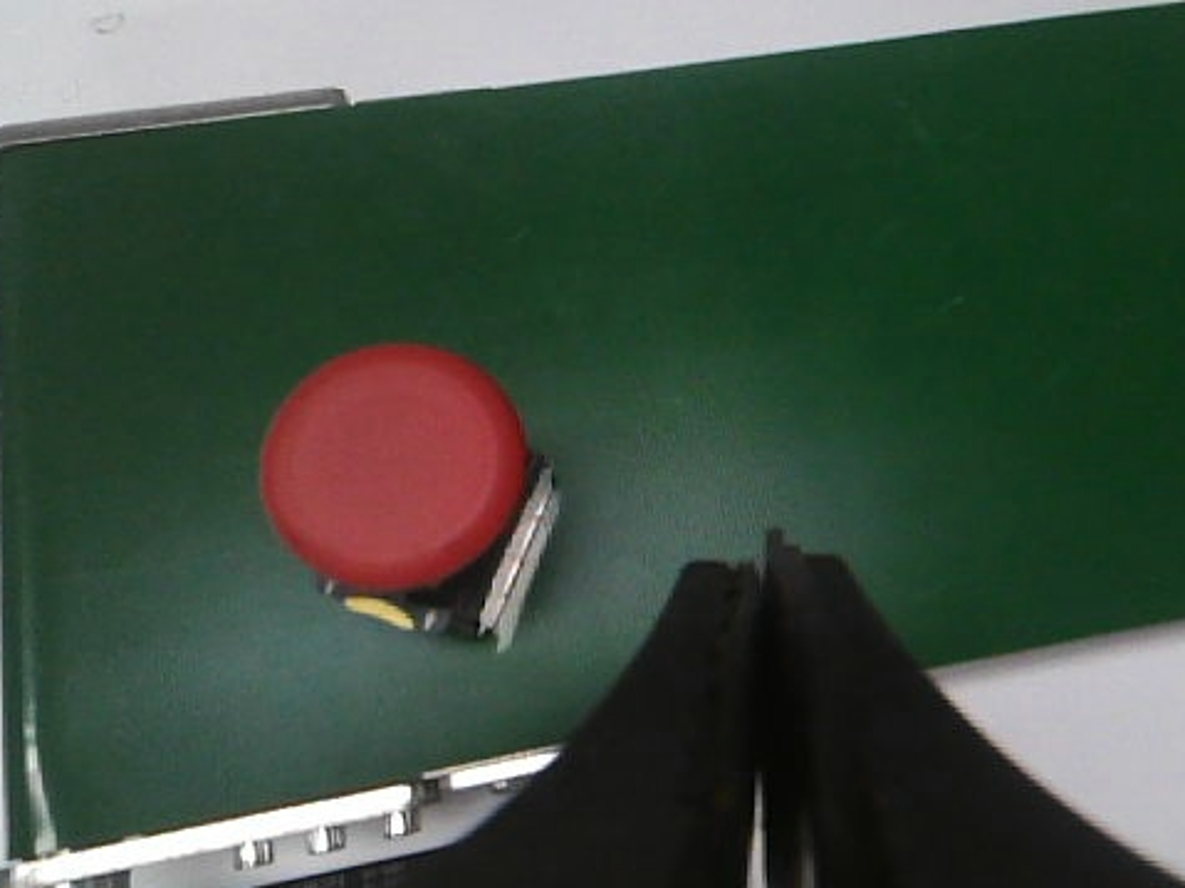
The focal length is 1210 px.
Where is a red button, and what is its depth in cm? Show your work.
Position in the image: (394, 463)
Edge pixels: (291, 543), (498, 387)
Size in pixels = sqrt((498 - 291)^2 + (543 - 387)^2) = 259 px
Physical size: about 4.2 cm
Depth = focal length * physical size / size in pixels = 1210 * 4.2 / 259 = 19.6 cm
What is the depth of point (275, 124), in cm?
27.2
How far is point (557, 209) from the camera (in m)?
0.274
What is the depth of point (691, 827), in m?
0.072
